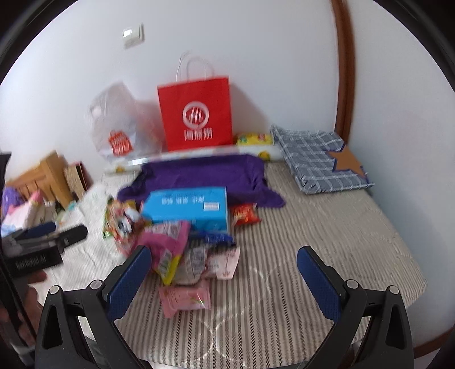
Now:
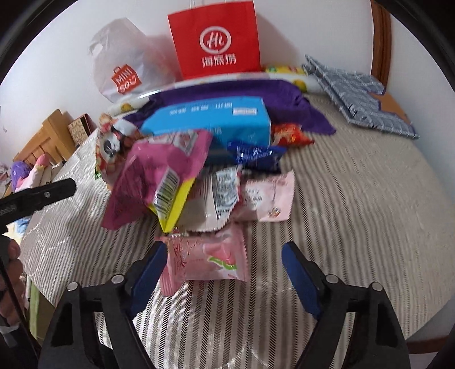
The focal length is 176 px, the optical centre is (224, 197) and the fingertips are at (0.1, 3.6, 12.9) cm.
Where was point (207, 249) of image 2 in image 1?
[189, 293]
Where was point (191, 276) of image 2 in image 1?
[181, 307]
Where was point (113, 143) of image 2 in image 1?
[125, 224]
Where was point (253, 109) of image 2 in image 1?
[217, 203]
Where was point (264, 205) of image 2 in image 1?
[220, 270]
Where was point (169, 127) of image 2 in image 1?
[162, 214]
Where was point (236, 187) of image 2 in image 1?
[204, 259]
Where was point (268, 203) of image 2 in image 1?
[223, 268]
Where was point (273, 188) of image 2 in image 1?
[226, 259]
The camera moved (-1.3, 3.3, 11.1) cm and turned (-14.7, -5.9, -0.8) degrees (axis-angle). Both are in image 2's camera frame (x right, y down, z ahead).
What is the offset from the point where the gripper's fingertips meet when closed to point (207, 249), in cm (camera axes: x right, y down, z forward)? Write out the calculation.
In image 1: (189, 293)
Lens distortion: too large to triangulate
Estimated depth ≈ 11.1 cm
Right of the camera = (x − centre x) × depth ÷ focal length = (207 − 224) × 11.1 ÷ 176 = -1.1 cm
Down from the camera = (y − centre y) × depth ÷ focal length = (249 − 197) × 11.1 ÷ 176 = 3.3 cm
From the fingertips = (right, down, depth) − fingertips = (-1.1, 3.3, 11.1) − (0.1, 3.6, 12.9) = (-1.2, -0.3, -1.8) cm
Between the fingers? yes
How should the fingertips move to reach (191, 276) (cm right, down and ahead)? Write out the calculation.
In image 1: (181, 307)
Lens distortion: too large to triangulate
Estimated depth ≈ 11.0 cm
Right of the camera ≈ -2.2 cm
Down from the camera ≈ 5.4 cm
From the fingertips = (right, down, depth) − fingertips = (-2.2, 5.4, 11.0) − (0.1, 3.6, 12.9) = (-2.3, 1.8, -1.9) cm
Between the fingers? maybe
